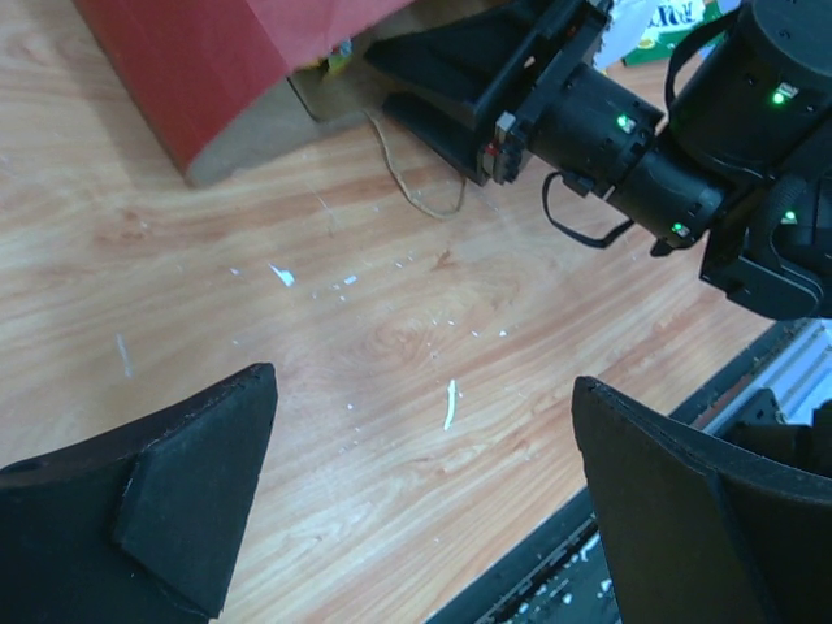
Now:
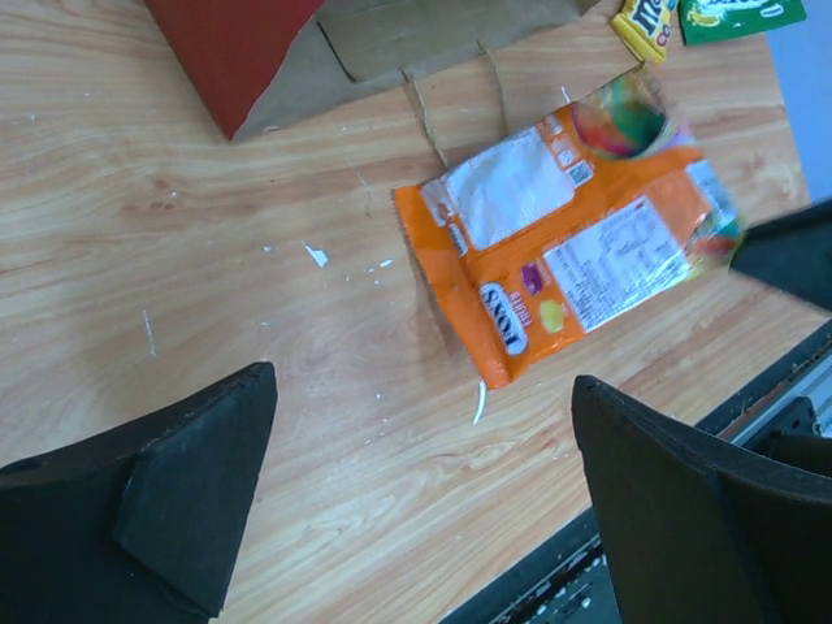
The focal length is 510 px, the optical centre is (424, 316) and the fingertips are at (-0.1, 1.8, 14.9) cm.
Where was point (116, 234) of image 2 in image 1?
[89, 264]
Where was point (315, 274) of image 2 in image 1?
[282, 293]
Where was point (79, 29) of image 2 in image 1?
[47, 76]
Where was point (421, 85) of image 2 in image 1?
[380, 119]
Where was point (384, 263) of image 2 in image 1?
[349, 279]
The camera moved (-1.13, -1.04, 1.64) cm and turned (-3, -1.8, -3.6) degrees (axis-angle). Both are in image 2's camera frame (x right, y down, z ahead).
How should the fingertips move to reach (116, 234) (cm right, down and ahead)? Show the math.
Match in image 1: (89, 264)
Lens distortion: small
Without the rotation = (89, 264) rotated by (3, 1.8, 3.6) degrees = (114, 218)
Disparity in y = 218 - 234 = -16 px
Pixels from centre = 218 - 316 = -98 px
Depth = (focal length * move down - pixels from centre * move ahead) / disparity = (510 * (-1.04) - (-98) * 1.64) / (-16) = (-530.4 - (-160.72)) / (-16) = -369.68 / (-16) = 23.1 cm
Right of the camera ~ -14.1 cm
Down from the camera ~ -3.8 cm
From the fingertips = (right, down, depth) - fingertips = (-14.1, -3.8, 23.1) - (-0.1, 1.8, 14.9) = (-14.0, -5.6, 8.2) cm
Is that point where the fingertips would close? no
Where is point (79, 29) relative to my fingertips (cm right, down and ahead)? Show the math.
Match in image 1: (47, 76)
Lens distortion: small
Without the rotation = (47, 76) rotated by (3, 1.8, 3.6) degrees = (78, 25)
Disparity in y = 25 - 29 = -4 px, too small to triangulate
Estimated depth ~ 23.6 cm
Right of the camera ~ -16.2 cm
Down from the camera ~ -13.5 cm
From the fingertips = (right, down, depth) - fingertips = (-16.2, -13.5, 23.6) - (-0.1, 1.8, 14.9) = (-16.1, -15.3, 8.7) cm
Is that point where the fingertips would close? no
